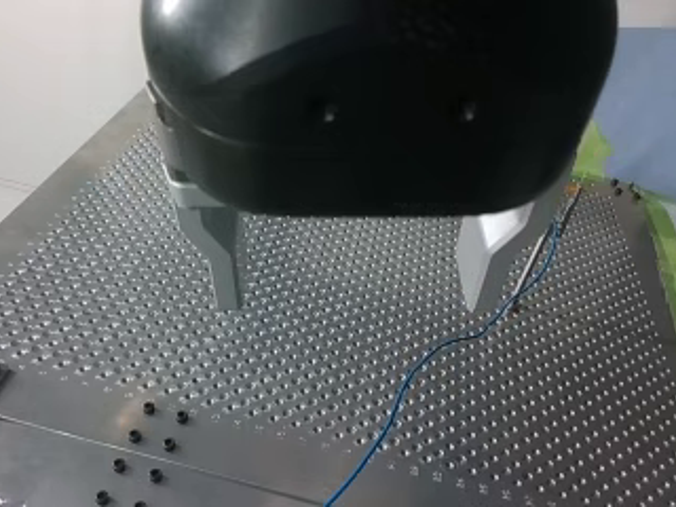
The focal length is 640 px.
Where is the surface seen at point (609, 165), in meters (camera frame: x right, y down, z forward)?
(0.513, -0.165, 1.255)

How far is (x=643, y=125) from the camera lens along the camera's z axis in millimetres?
1285

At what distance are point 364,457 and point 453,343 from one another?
0.191 m

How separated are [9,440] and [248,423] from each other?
19.4cm

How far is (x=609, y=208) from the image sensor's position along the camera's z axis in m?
1.007

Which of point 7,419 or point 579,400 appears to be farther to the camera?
point 579,400

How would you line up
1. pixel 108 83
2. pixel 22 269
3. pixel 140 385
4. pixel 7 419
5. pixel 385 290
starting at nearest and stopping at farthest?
pixel 7 419 < pixel 140 385 < pixel 22 269 < pixel 385 290 < pixel 108 83

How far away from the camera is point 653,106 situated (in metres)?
1.298

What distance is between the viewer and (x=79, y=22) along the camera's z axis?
1.558m

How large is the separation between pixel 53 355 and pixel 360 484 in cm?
30.1

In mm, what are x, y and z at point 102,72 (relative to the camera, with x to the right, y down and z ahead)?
(-600, -460, 1626)

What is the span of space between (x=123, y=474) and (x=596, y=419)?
45.0 centimetres

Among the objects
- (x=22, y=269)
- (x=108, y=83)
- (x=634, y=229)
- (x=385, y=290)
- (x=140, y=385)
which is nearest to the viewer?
(x=140, y=385)

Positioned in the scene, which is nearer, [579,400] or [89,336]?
[89,336]

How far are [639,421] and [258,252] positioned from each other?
442 millimetres

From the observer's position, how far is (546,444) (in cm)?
60.6

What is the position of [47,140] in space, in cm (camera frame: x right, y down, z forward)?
(-81.2, -31.6, 177.2)

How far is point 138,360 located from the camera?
1.943 ft

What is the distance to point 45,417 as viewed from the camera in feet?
1.719

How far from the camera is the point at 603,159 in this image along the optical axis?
42.37 inches

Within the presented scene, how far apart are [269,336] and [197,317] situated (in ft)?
0.252

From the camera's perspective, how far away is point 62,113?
5.622ft

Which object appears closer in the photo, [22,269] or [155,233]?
[22,269]
